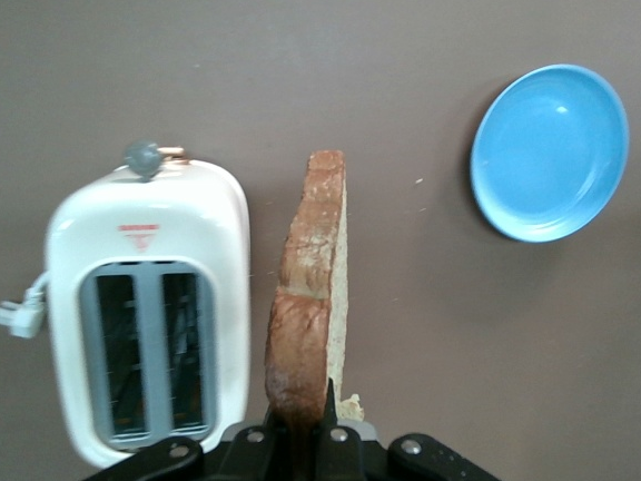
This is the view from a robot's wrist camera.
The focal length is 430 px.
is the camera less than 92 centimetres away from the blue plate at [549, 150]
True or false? True.
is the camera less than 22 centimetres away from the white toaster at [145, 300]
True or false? False.
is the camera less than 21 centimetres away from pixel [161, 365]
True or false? False.
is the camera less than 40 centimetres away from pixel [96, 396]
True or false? True.
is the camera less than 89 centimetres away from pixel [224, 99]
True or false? True.
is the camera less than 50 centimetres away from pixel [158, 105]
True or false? True.
